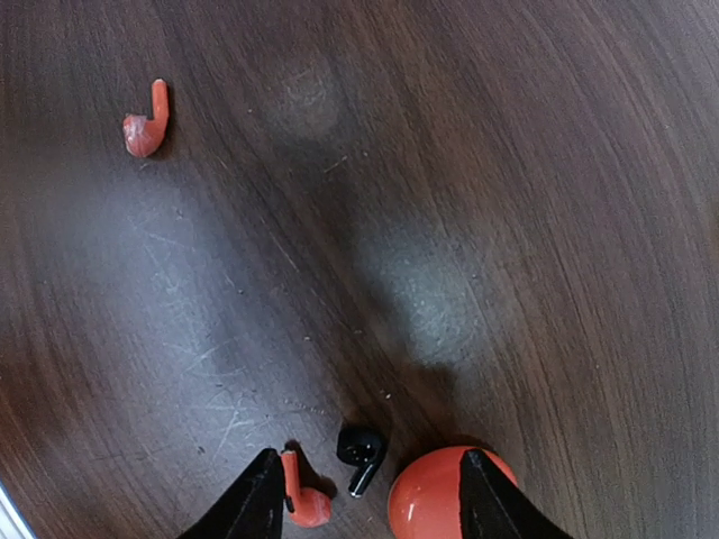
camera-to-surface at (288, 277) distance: 5.1 inches
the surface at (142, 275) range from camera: 5.1 inches
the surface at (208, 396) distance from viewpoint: 5.1 inches
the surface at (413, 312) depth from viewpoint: 5.1 inches
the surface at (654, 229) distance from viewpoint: 5.2 inches
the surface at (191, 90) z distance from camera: 5.1 inches
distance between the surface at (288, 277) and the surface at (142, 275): 2.3 inches
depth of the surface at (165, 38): 5.0 inches
